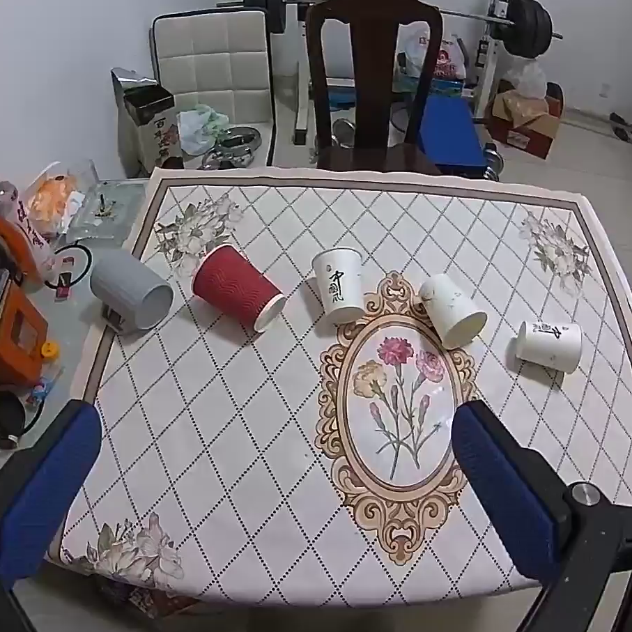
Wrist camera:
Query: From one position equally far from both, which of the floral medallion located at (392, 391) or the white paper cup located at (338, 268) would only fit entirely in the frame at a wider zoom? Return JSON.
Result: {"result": "the floral medallion"}
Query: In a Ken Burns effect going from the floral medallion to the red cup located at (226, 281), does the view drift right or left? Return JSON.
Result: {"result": "left"}
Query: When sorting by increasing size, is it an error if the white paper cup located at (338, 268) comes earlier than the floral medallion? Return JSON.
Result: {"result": "no"}
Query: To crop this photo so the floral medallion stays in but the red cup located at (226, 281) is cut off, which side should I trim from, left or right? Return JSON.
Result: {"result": "left"}
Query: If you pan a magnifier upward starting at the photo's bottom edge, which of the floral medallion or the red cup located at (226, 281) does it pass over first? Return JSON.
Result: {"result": "the floral medallion"}
